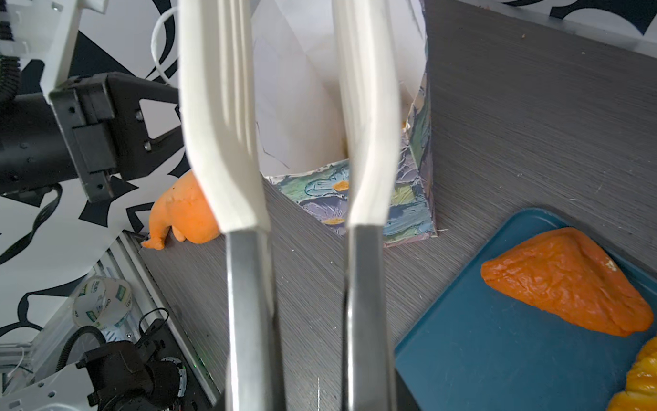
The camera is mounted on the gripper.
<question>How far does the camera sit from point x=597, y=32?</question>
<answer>0.467 m.</answer>
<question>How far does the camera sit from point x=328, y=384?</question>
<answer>0.438 m.</answer>
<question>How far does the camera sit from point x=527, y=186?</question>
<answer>0.424 m.</answer>
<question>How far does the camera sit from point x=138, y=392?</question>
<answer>0.408 m.</answer>
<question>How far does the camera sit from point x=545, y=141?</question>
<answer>0.432 m.</answer>
